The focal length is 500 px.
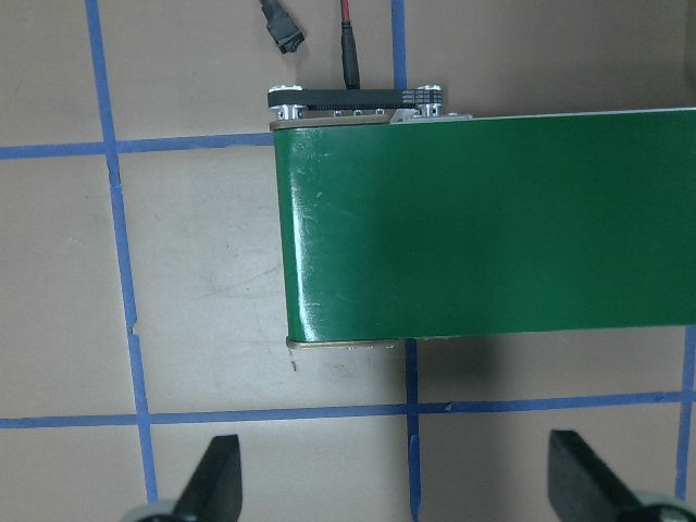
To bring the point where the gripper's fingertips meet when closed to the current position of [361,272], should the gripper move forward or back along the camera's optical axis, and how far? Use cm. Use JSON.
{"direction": "forward", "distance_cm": 19.3}

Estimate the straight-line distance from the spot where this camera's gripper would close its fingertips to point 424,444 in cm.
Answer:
31.4

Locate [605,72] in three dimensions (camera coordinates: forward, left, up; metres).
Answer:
(0.397, -0.200, 0.151)

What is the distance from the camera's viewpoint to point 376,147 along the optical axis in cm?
34.0

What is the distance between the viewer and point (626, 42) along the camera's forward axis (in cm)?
39.3

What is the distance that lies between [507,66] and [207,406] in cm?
38.1

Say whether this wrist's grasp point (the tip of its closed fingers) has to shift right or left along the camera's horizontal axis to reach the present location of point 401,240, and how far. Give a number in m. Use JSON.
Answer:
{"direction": "right", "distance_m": 0.023}

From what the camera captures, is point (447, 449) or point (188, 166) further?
point (447, 449)

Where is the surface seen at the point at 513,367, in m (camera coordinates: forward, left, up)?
(0.438, -0.141, -0.090)

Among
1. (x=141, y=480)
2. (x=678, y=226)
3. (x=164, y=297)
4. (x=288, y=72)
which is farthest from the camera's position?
(x=141, y=480)

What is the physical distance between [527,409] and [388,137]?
27.1 cm

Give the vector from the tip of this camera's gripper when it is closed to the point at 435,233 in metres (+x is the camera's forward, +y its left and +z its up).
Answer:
(0.189, -0.046, 0.078)

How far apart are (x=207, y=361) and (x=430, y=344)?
0.195 metres

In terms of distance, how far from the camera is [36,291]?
433mm

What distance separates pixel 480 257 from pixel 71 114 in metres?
0.342

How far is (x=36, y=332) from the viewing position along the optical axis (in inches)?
17.29

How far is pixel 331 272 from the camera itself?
354mm

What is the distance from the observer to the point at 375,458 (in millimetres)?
454

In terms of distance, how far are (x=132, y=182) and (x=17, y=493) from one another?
0.313 metres

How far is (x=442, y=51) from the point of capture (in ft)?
1.296

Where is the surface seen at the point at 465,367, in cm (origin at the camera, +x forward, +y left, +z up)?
(43.9, -10.0, -9.0)

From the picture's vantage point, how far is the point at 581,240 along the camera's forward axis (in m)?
0.350

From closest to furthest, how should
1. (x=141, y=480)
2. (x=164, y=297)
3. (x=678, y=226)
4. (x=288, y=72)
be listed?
1. (x=678, y=226)
2. (x=288, y=72)
3. (x=164, y=297)
4. (x=141, y=480)

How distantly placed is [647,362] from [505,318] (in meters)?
0.174

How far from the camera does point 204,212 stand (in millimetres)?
419

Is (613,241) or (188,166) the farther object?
(188,166)

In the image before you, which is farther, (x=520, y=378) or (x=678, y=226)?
(x=520, y=378)
